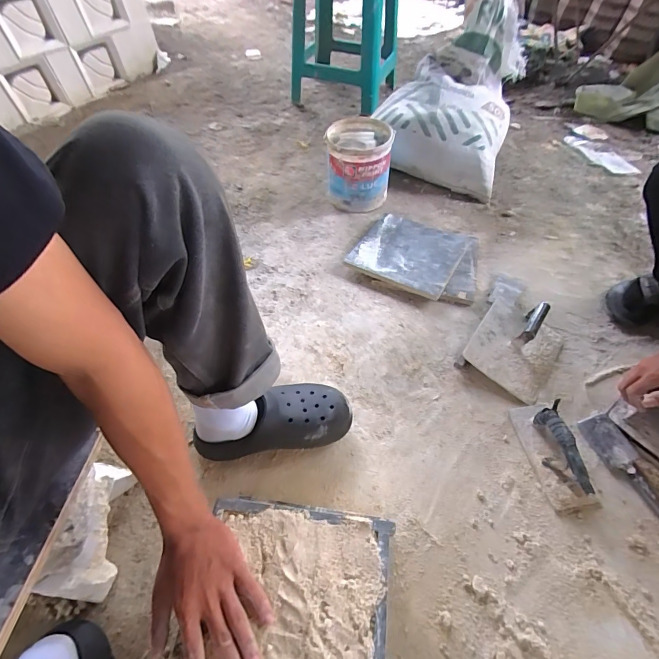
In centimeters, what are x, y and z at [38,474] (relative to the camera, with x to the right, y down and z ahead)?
(-30.4, 15.2, 38.4)

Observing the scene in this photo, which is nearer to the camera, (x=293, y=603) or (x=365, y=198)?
(x=293, y=603)

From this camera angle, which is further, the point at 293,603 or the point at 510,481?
the point at 510,481

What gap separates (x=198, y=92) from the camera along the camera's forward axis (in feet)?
5.132

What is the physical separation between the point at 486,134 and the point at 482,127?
2.6 cm

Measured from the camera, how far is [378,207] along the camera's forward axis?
1.105 meters

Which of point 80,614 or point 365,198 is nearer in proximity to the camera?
point 80,614

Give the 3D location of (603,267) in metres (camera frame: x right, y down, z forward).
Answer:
(0.713, -0.162, 0.957)

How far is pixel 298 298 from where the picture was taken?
88.8cm

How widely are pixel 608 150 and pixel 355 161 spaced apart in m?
1.058

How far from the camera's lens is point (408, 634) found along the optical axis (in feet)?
1.675

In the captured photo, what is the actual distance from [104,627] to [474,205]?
1256 millimetres

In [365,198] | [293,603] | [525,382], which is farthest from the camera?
[365,198]

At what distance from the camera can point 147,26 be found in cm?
160.1

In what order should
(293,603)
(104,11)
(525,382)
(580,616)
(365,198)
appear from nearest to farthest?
(293,603)
(580,616)
(525,382)
(365,198)
(104,11)

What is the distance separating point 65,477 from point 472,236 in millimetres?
1025

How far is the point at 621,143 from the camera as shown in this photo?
4.637 ft

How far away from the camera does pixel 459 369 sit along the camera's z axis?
75.8 cm

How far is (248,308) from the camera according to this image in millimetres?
423

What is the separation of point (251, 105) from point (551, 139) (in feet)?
3.937

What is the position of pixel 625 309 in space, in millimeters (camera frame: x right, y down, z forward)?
(687, -46, 854)

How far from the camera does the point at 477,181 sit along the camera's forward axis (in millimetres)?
1101

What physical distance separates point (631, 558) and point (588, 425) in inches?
8.40
